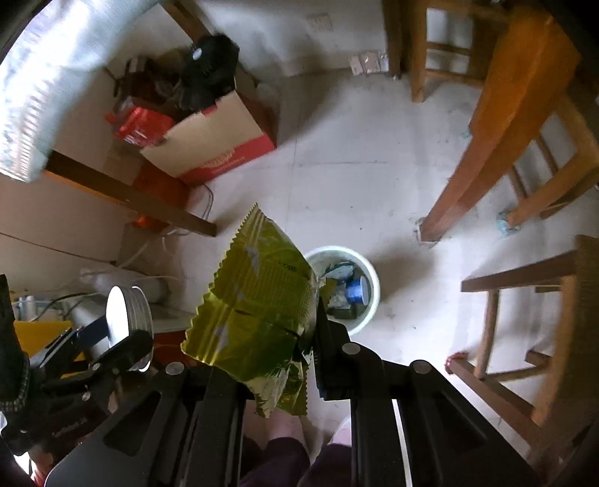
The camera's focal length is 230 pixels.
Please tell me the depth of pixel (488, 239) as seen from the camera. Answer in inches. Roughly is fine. 18 inches
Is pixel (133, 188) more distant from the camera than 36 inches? no
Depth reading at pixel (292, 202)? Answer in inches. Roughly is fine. 27 inches
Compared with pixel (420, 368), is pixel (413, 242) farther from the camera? yes
